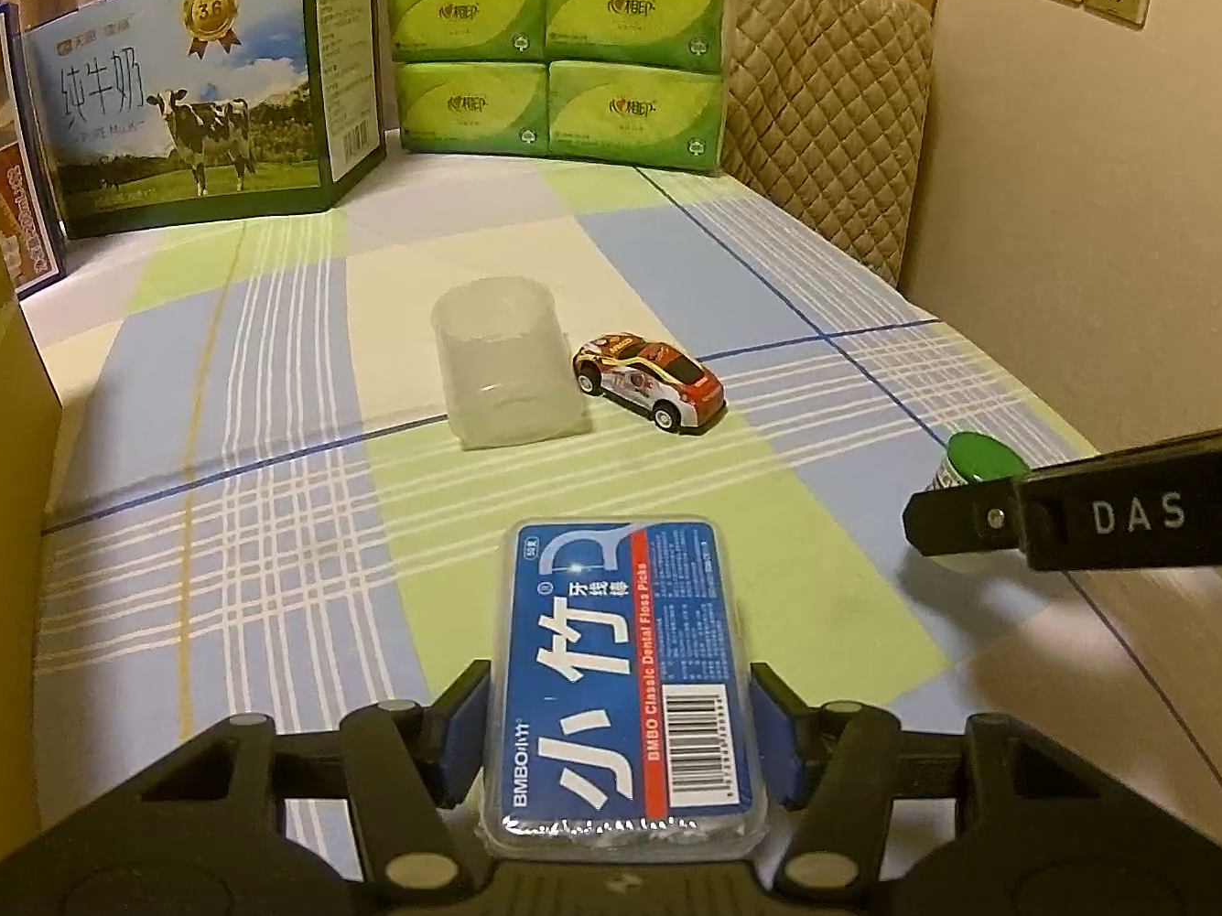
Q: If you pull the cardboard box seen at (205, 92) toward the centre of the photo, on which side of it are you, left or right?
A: right
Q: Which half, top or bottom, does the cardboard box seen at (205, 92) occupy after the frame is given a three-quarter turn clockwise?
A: bottom
